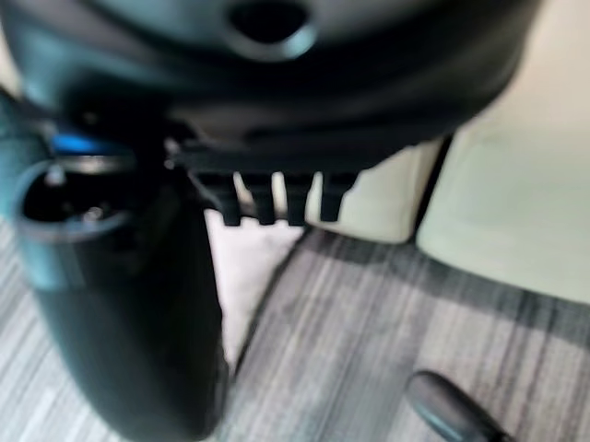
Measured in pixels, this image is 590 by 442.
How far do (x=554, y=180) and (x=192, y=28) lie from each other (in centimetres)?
26.5

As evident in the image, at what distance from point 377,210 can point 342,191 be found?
245mm

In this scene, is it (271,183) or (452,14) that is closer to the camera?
(452,14)

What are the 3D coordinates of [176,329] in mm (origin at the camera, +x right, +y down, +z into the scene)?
(-32, 27, 76)

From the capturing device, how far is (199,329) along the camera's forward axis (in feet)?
0.27

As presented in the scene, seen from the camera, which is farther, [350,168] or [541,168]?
[541,168]

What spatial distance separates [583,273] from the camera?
280mm

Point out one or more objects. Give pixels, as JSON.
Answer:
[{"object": "cushion", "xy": [248, 268]}]

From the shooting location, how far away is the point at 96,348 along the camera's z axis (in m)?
0.07

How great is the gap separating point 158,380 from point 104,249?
4.2 cm

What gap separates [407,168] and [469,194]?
0.06 meters

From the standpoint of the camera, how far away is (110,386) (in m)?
0.07

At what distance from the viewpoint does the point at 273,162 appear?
7.1 cm

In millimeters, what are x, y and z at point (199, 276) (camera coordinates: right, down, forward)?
(-27, 13, 80)

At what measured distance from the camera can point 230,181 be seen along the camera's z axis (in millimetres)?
90

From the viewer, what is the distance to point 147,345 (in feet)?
0.23

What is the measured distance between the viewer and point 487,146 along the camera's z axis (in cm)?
20.5

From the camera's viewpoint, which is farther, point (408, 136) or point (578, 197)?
point (578, 197)
